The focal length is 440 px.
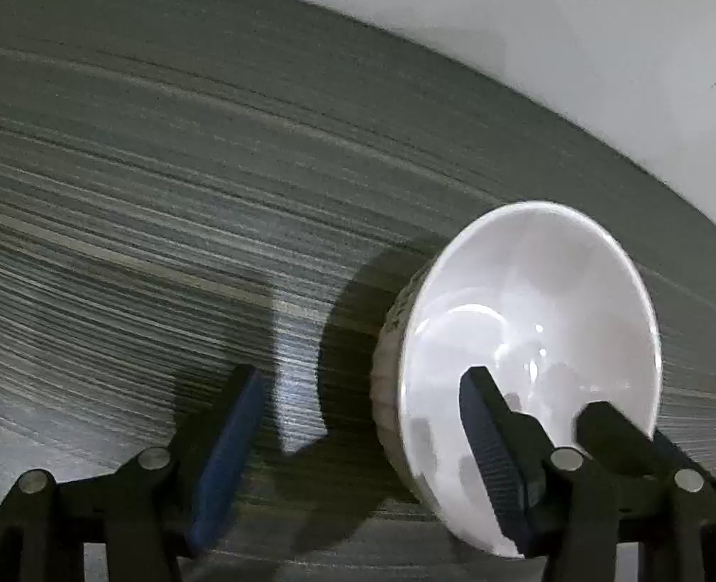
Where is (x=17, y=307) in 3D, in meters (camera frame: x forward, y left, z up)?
(0.116, 0.116, -0.008)

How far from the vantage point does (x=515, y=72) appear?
0.672 ft

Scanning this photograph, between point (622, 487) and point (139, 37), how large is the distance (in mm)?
217

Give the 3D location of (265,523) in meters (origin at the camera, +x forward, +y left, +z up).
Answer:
(0.133, 0.032, -0.080)

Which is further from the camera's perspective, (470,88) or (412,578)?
(470,88)

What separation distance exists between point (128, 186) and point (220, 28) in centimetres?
8.1

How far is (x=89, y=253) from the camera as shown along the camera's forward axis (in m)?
0.13

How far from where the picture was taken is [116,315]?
129mm

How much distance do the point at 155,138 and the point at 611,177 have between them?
0.24m

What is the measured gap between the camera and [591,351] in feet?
0.49

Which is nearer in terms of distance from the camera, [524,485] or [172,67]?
[524,485]

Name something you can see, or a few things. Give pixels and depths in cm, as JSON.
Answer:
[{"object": "dark wood-grain table", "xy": [86, 193], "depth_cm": 13.0}, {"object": "white bowl", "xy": [526, 328], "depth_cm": 16.4}]

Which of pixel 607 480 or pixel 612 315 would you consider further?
pixel 612 315

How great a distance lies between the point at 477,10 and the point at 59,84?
19.0 centimetres

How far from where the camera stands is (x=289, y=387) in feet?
0.47

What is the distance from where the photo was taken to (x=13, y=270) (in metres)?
0.12

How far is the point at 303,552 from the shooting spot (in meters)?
0.14

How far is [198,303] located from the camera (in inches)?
5.45
